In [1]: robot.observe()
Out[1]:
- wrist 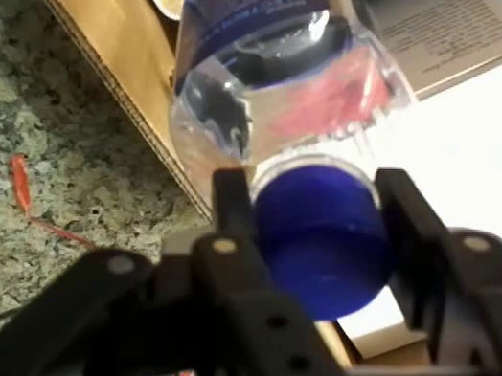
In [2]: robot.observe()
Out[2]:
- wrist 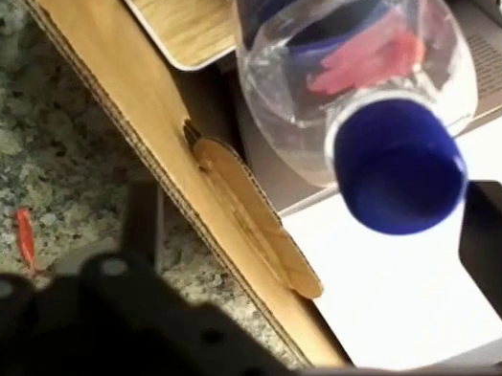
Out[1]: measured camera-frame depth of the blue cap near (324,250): 15.1 centimetres
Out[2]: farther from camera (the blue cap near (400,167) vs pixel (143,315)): The blue cap near (400,167)
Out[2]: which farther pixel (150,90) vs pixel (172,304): Pixel (150,90)
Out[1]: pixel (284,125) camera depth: 17.9 centimetres
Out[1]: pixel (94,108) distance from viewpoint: 42.4 centimetres
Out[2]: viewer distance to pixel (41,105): 39.6 centimetres
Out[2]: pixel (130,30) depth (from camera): 31.0 centimetres
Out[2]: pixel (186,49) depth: 33.4 centimetres
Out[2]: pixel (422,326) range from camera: 37.3 centimetres
